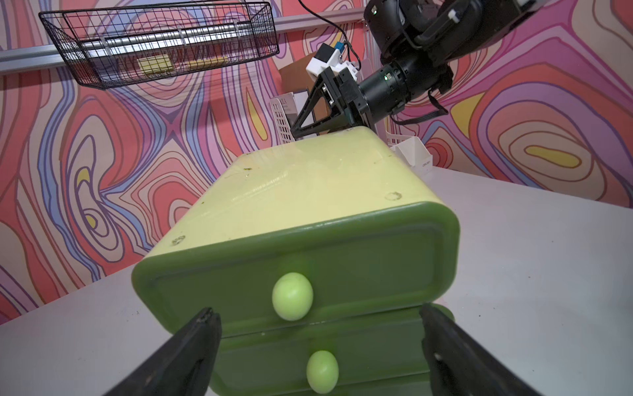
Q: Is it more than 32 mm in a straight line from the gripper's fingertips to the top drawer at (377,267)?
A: yep
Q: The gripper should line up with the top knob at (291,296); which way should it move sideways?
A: left
